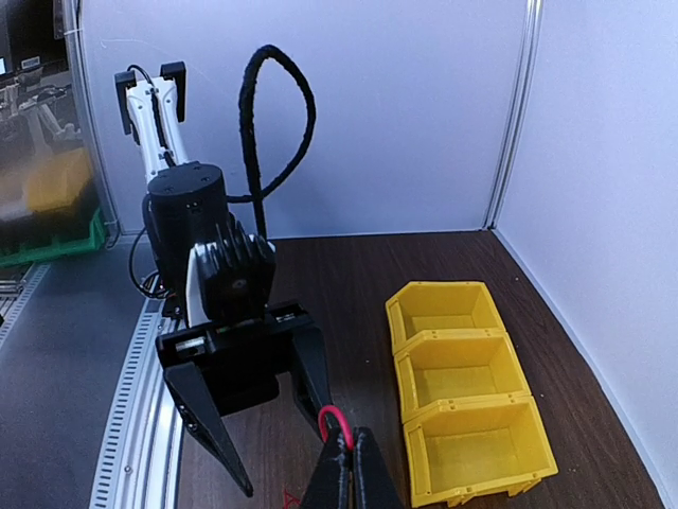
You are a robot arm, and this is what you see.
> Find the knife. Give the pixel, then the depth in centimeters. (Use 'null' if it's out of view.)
null
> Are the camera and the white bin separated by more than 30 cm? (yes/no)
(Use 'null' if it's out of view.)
null
> Find a yellow three-compartment bin and give the pixel. (Use 'null' if it's out of view.)
[466, 403]
